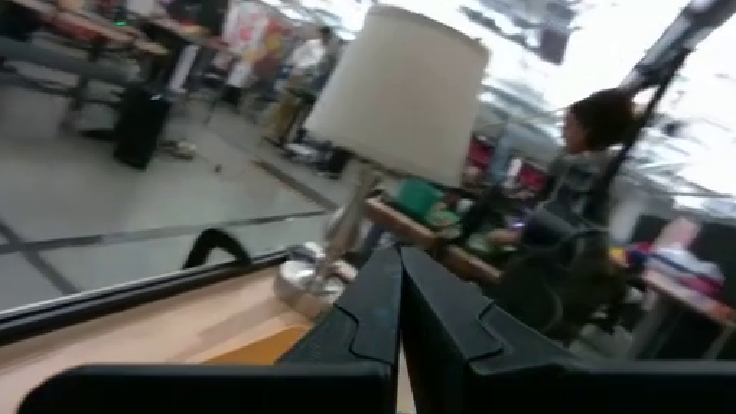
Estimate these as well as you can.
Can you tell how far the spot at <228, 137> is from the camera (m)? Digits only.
5.81
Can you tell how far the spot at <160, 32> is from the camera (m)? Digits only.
4.08
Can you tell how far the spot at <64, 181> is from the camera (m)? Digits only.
2.77
